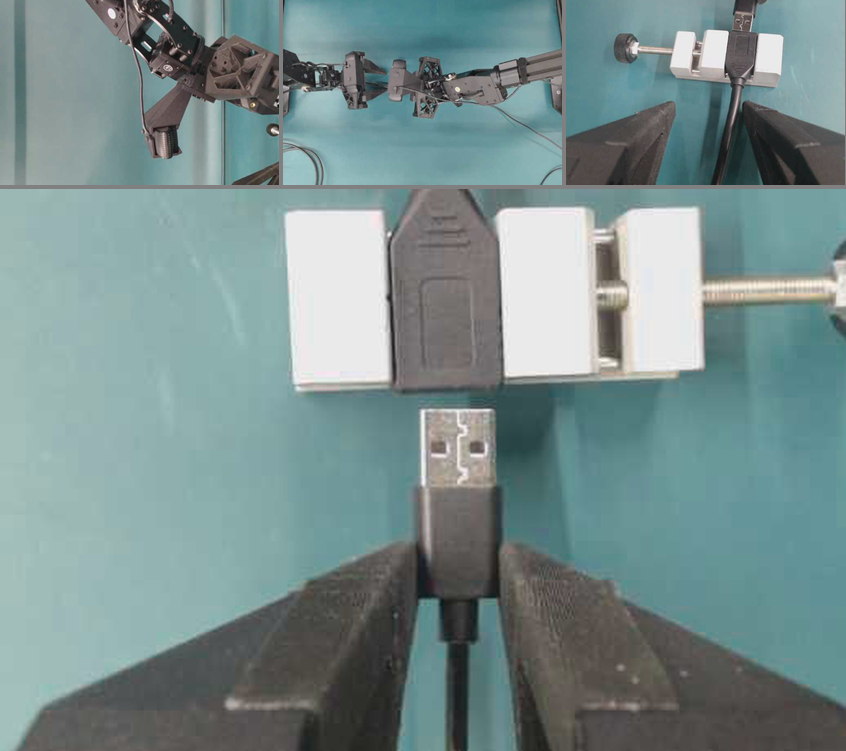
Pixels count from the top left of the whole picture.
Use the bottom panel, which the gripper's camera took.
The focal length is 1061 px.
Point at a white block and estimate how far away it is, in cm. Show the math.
Pixel: (340, 303)
Edges: (334, 211), (341, 390)
Apparent span = √((341 - 334)² + (390 - 211)²) = 179 px
Physical span ≈ 2.7 cm
Distance = focal length × physical span / apparent span = 1061 × 2.7 / 179 = 16.0 cm
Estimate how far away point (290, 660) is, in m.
0.101
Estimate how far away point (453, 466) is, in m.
0.169
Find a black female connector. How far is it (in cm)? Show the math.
Pixel: (446, 303)
Edges: (390, 279), (498, 275)
Apparent span = √((498 - 390)² + (279 - 275)²) = 108 px
Physical span ≈ 1.7 cm
Distance = focal length × physical span / apparent span = 1061 × 1.7 / 108 = 16.7 cm
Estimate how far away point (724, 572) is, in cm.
19.3
